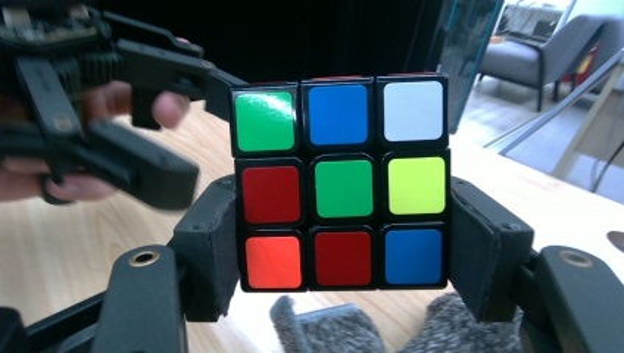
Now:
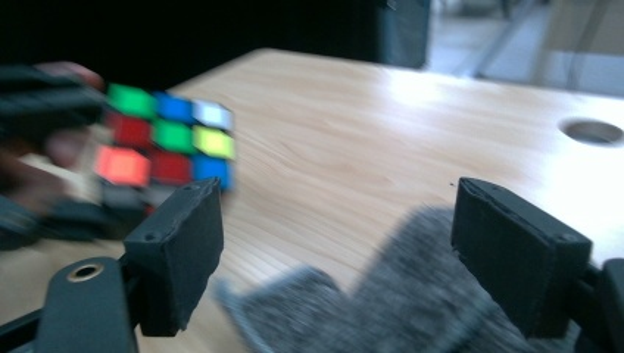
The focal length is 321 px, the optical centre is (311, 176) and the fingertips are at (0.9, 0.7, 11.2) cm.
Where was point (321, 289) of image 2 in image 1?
[363, 331]
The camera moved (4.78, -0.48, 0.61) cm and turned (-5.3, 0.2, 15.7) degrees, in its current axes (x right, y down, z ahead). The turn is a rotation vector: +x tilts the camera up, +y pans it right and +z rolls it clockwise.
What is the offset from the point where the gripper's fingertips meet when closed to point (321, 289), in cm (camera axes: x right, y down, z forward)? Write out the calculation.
Same point in image 1: (363, 331)
Lens distortion: small
With the camera's turn undone = (363, 331) rotated by (5.3, -0.2, -15.7) degrees = (395, 277)
Disparity in x = 395 - 321 = 74 px
Pixels from centre = 395 - 311 = 84 px
Depth = (focal length * move right - pixels from centre * move ahead) / disparity = (321 * 4.78 - 84 * 0.61) / 74 = (1534.38 - 51.24) / 74 = 1483.14 / 74 = 20.0 cm
Right of the camera = (x - centre x) * depth / focal length = (321 - 311) * 20.0 / 321 = 0.6 cm
Down from the camera = (y - centre y) * depth / focal length = (289 - 176) * 20.0 / 321 = 7.0 cm
Offset = (right, down, depth) - fingertips = (0.6, 7.0, 20.0) - (0.9, 0.7, 11.2) = (-0.3, 6.3, 8.8) cm
Between the fingers? no
